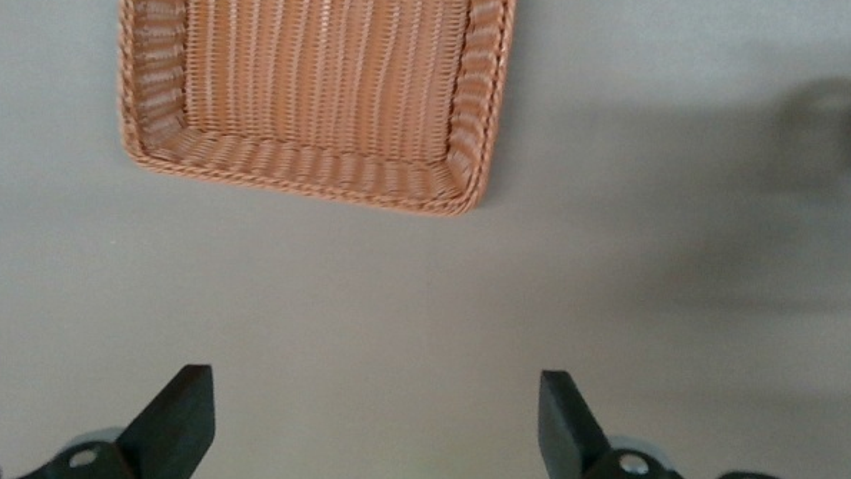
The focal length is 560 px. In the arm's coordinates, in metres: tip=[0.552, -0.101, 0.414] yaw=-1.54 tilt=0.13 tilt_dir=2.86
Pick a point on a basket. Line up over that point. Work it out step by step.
Basket: at (316, 55)
Spot straight below the gripper: (417, 168)
Error right in the picture ≈ -0.099 m
Error up in the picture ≈ 0.115 m
Picture right, in the arm's axes = (cos(yaw), sin(yaw)) = (cos(-1.54), sin(-1.54)) = (0.031, -1.000)
Picture up, in the arm's axes = (-sin(yaw), cos(yaw)) = (1.000, 0.031)
Move = error right × picture right + error up × picture up = -0.099 × (0.031, -1.000) + 0.115 × (1.000, 0.031) = (0.112, 0.103) m
Goal = tip + move = (0.552, -0.101) + (0.112, 0.103) = (0.664, 0.002) m
Length of the move = √(0.112² + 0.103²) = 0.152 m
Lined up to begin with (within 0.02 m)? 0.152 ≥ 0.02, so no
